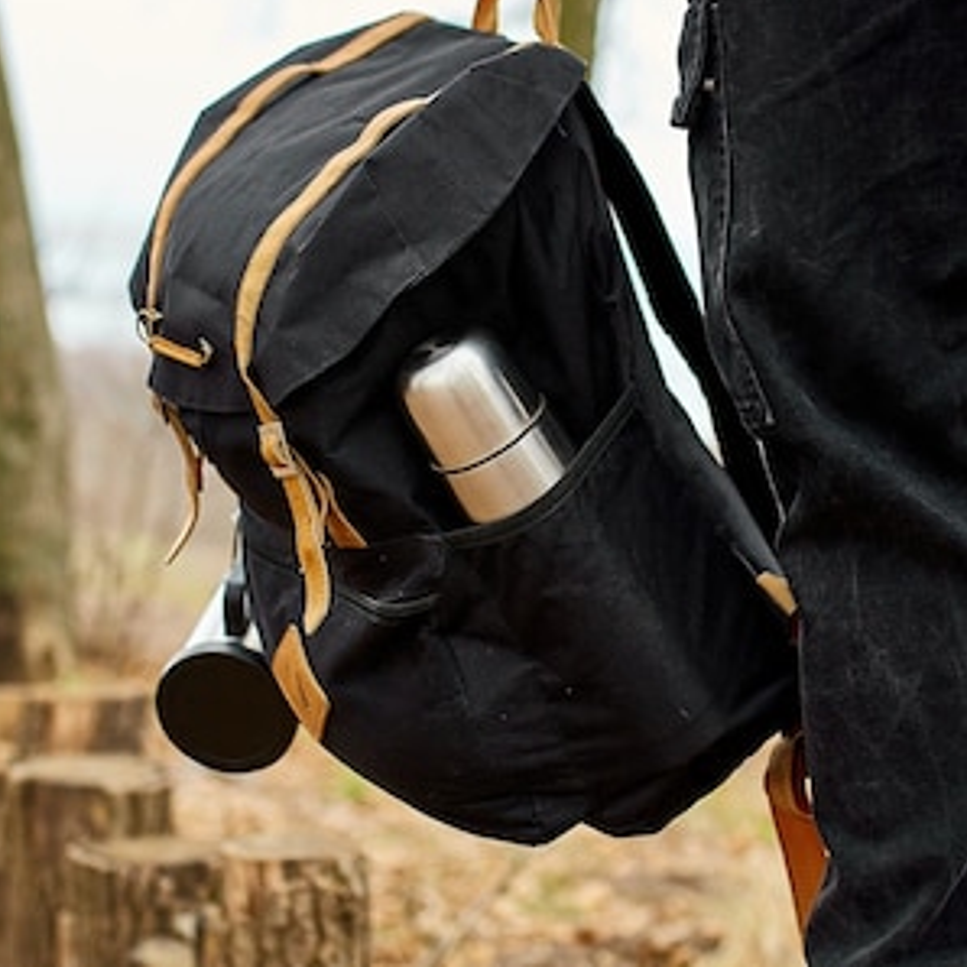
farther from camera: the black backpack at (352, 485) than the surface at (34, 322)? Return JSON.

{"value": false}

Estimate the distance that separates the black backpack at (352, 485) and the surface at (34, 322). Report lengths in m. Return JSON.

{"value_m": 3.845}

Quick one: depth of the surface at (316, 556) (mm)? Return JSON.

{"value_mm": 1688}

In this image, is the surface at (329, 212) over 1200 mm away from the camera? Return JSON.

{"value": true}

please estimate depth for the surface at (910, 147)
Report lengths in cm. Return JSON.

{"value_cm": 157.2}

